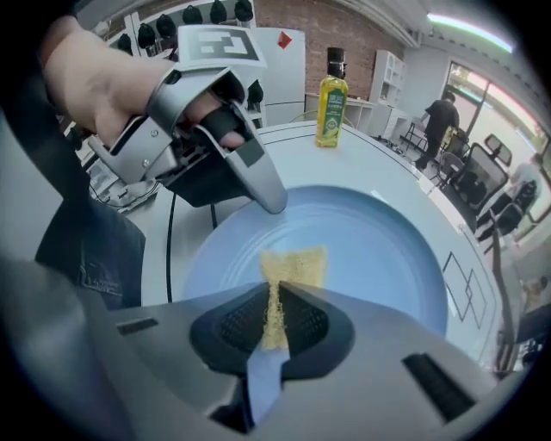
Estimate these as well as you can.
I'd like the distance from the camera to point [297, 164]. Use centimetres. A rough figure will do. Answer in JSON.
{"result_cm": 24}
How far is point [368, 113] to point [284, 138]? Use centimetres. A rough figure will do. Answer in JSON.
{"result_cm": 274}
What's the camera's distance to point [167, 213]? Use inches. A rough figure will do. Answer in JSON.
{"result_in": 7}
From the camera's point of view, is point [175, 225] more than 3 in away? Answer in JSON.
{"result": true}
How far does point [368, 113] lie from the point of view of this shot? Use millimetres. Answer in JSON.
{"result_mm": 1661}
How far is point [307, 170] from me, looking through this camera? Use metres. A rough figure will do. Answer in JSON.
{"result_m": 0.22}
